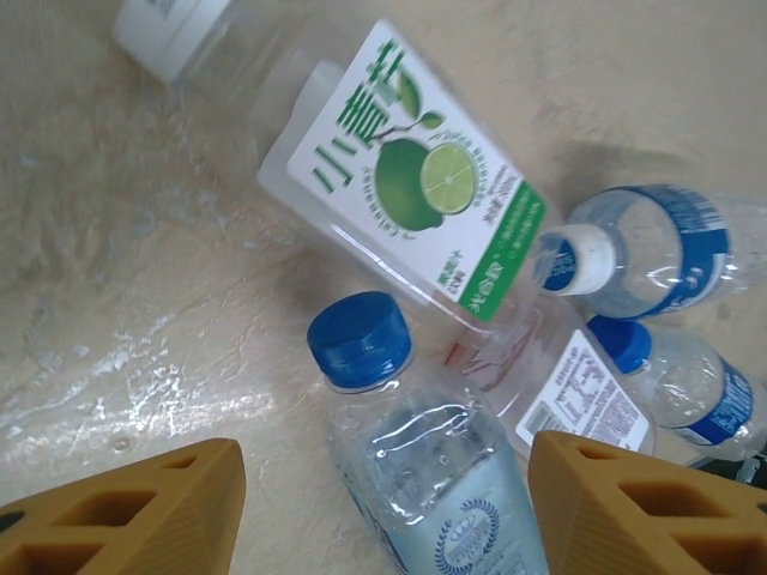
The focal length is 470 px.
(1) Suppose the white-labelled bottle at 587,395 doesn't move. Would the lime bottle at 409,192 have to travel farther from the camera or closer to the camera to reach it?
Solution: farther
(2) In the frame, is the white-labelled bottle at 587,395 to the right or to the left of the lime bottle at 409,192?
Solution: right
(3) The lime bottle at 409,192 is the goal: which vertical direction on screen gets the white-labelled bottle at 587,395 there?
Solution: up
